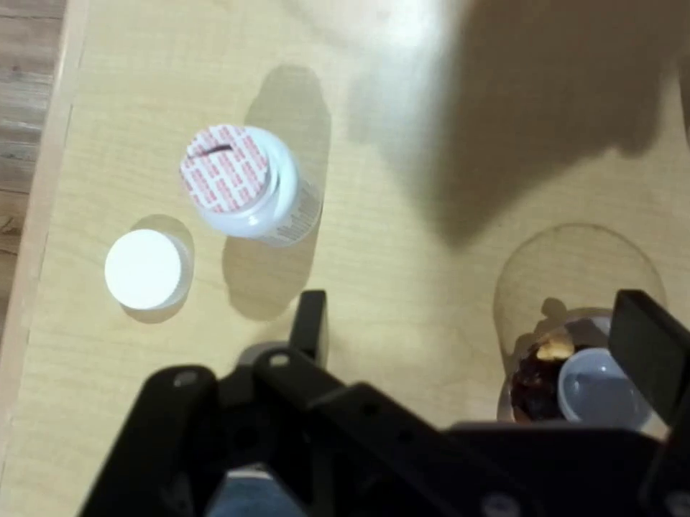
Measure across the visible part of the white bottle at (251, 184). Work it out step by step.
Actual size ≈ 4.7 cm
Endpoints: (206, 220), (291, 154)
Size in pixels = √((291 − 206)² + (220 − 154)²) = 108 px
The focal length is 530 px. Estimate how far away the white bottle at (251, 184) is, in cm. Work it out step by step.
Distance from the camera = focal length × actual size / size in pixels = 530 × 4.7 / 108 = 23.1 cm
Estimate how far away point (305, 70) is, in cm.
30.8
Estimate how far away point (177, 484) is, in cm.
8.1
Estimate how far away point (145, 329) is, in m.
0.305
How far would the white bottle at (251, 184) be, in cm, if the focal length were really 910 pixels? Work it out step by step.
Distance from the camera = focal length × actual size / size in pixels = 910 × 4.7 / 108 = 39.6 cm
